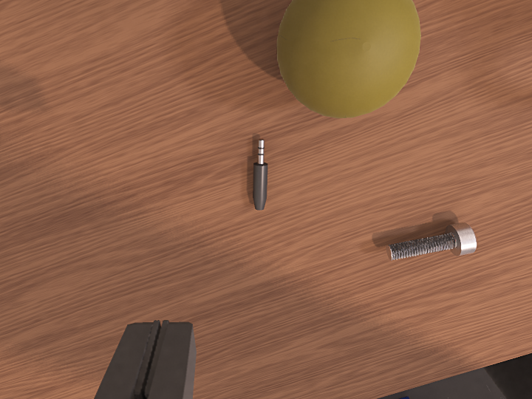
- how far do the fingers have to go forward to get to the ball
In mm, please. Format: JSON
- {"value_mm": 69}
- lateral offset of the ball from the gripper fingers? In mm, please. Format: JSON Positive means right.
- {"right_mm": 61}
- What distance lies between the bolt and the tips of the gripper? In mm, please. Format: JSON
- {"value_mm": 178}
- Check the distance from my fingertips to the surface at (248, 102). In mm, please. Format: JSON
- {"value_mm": 128}
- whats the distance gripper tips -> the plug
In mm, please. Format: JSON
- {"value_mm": 111}
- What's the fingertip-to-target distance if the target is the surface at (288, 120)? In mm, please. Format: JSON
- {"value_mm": 130}
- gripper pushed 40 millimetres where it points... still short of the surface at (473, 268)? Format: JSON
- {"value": true}
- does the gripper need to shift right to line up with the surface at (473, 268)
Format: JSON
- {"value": true}
